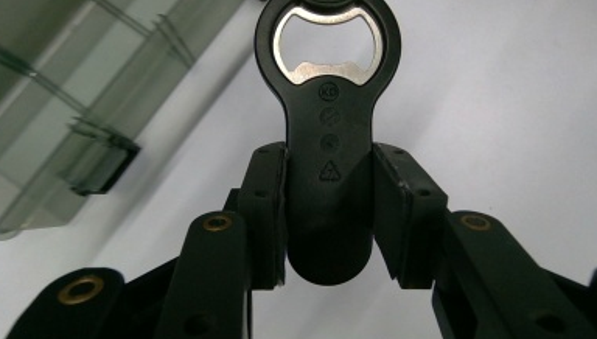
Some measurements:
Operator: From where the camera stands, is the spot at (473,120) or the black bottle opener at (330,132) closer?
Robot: the black bottle opener at (330,132)
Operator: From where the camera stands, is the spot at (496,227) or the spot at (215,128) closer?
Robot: the spot at (496,227)
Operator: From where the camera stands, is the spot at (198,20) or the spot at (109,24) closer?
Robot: the spot at (198,20)
